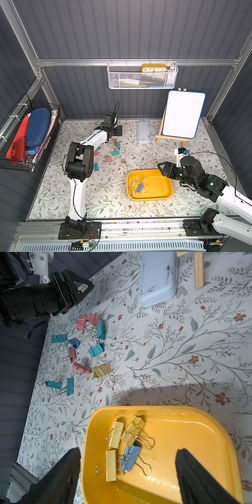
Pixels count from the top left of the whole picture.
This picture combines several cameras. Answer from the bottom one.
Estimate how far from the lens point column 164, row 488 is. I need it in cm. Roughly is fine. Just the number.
24
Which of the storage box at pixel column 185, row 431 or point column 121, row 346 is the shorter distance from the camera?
storage box at pixel column 185, row 431
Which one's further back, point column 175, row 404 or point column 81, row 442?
point column 81, row 442
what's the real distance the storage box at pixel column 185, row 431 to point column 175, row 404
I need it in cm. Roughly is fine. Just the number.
4
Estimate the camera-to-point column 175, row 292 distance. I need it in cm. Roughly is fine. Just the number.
30
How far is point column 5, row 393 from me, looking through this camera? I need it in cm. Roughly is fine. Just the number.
61
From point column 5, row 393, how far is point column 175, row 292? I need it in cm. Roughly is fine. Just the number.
73
